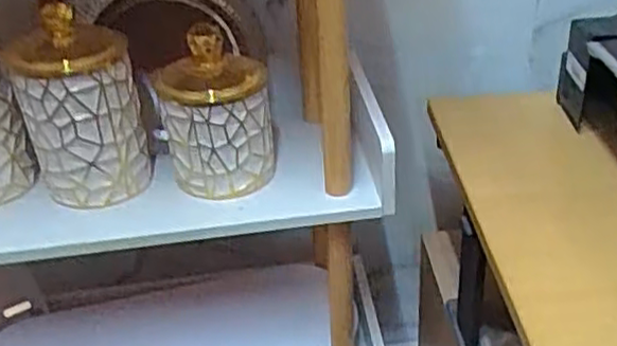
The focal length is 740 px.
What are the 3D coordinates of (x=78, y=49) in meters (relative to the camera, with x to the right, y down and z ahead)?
(-0.220, -0.120, 0.771)

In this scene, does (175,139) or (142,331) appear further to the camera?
(142,331)

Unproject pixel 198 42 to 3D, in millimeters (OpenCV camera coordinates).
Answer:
(-105, -128, 762)

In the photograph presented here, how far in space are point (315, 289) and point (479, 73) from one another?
436 mm

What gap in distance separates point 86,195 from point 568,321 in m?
0.489

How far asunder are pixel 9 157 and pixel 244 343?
1.350 feet

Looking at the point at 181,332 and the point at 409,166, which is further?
the point at 409,166

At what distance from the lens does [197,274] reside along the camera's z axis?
42.04 inches

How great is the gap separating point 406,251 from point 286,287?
23.8 centimetres

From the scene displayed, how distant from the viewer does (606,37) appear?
2.481 ft

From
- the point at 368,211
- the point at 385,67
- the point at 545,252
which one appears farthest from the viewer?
the point at 385,67

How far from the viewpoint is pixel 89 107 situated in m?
0.742

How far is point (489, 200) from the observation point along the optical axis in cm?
74.4

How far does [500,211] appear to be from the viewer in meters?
0.712

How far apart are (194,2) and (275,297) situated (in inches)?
15.92

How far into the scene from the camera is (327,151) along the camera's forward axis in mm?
949

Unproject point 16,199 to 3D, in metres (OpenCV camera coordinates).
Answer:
(-0.298, 0.029, 0.820)

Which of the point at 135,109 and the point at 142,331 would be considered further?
the point at 142,331

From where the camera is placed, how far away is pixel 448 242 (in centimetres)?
101.5

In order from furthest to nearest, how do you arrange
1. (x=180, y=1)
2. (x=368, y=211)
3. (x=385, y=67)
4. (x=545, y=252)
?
(x=385, y=67), (x=180, y=1), (x=368, y=211), (x=545, y=252)

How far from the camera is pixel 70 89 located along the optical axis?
2.386ft

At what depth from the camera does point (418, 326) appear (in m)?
1.157

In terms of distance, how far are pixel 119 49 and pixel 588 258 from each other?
1.600ft
